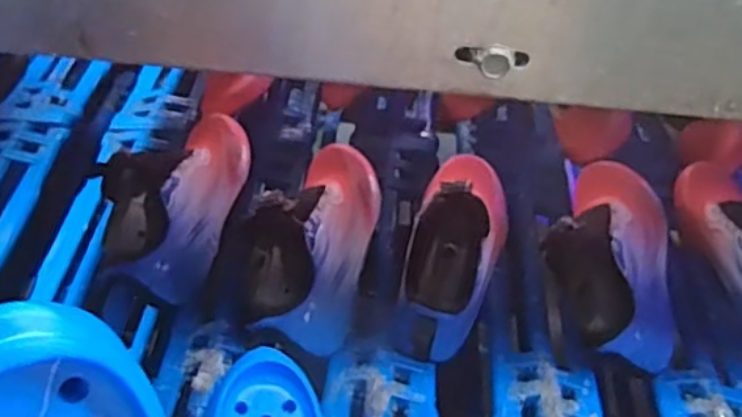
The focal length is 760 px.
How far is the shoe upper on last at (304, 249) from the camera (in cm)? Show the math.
Opposite edges: (345, 143), (296, 344)
Actual size across the line of sight ≈ 19.3 cm
Size in the image = √((345 − 296)² + (344 − 143)²) = 207 px
Distance = focal length × actual size / size in the image = 760 × 19.3 / 207 = 70.9 cm
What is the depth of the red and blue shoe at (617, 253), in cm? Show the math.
Opposite edges: (612, 161), (628, 361)
Actual size across the line of sight ≈ 18.9 cm
Size in the image = √((628 − 612)² + (361 − 161)²) = 201 px
Distance = focal length × actual size / size in the image = 760 × 18.9 / 201 = 71.5 cm
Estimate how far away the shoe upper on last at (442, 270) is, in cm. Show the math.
Opposite edges: (486, 160), (412, 357)
Actual size across the line of sight ≈ 19.1 cm
Size in the image = √((486 − 412)² + (357 − 160)²) = 210 px
Distance = focal length × actual size / size in the image = 760 × 19.1 / 210 = 69.1 cm
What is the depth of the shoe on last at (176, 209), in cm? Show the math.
Opposite edges: (195, 124), (195, 296)
Actual size across the line of sight ≈ 16.7 cm
Size in the image = 296 − 124 = 172 px
Distance = focal length × actual size / size in the image = 760 × 16.7 / 172 = 73.8 cm
